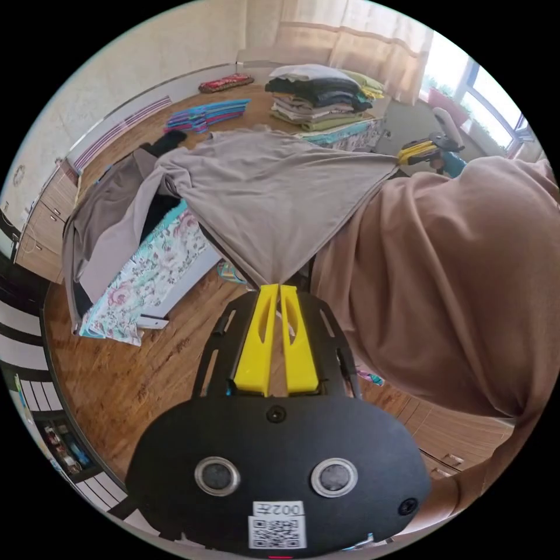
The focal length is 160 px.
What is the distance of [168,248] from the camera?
0.463 metres

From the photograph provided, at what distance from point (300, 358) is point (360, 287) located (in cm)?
15.7

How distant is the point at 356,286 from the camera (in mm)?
199

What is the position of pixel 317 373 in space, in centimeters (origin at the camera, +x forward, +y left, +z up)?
(6.5, -1.5, -3.8)

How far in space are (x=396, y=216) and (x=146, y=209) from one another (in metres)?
0.553

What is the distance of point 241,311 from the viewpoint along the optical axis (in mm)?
95

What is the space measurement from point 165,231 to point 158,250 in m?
0.068

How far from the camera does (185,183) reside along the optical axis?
0.354 metres

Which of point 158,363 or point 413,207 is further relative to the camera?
point 158,363

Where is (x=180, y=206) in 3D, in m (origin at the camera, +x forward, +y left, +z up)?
(0.396, 0.297, 0.226)

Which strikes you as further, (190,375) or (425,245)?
(190,375)

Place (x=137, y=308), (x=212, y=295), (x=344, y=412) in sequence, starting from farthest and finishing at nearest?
(x=212, y=295) > (x=137, y=308) > (x=344, y=412)

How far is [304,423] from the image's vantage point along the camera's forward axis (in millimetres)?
43

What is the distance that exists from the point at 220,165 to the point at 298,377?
515mm

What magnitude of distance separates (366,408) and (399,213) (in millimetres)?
204

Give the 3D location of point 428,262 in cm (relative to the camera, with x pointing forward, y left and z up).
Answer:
(12.1, -14.2, 2.1)

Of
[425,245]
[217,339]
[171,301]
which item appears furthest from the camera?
[171,301]

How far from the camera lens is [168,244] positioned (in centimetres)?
45.4

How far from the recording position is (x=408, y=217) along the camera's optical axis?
14.3cm

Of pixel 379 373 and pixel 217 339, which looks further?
pixel 379 373

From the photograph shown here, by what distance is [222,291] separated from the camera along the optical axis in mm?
885

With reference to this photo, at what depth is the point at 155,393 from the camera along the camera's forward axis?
68.9cm

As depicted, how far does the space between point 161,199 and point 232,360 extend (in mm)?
525
